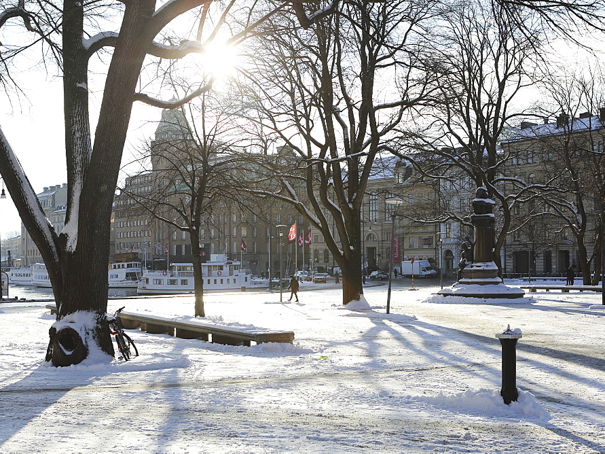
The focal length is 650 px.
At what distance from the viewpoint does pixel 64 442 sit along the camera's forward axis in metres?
5.70

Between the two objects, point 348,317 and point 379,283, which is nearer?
point 348,317

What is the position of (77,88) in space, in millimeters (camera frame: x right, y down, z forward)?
(-3693, -2274, 10721)

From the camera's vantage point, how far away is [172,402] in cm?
743

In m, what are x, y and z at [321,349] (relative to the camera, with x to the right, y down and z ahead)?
(0.36, 2.29, 12.24)

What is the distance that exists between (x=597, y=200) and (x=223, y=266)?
130ft

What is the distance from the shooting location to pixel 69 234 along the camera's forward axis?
10432 mm

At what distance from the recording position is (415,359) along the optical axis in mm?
11124

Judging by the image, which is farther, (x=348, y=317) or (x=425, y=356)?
(x=348, y=317)

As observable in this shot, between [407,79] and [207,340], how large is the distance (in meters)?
11.8

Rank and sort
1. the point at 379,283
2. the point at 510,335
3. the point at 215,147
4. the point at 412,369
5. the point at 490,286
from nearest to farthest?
the point at 510,335 → the point at 412,369 → the point at 215,147 → the point at 490,286 → the point at 379,283

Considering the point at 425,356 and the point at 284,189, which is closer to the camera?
the point at 425,356

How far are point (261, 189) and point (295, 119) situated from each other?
3.95 m

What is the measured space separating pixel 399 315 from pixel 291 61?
28.7 feet

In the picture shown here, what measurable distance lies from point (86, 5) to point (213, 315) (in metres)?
12.6

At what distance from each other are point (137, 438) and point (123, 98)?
20.4 ft

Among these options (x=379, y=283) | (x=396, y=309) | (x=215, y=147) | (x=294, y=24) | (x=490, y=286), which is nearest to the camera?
(x=294, y=24)

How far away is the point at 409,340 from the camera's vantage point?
45.9 feet

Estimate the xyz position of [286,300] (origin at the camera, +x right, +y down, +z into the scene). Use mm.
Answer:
(-814, 3835, 34063)

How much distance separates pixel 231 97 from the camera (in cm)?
1772

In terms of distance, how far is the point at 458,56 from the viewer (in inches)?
1244

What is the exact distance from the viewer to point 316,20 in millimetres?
11094

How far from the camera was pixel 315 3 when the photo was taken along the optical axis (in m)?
11.0
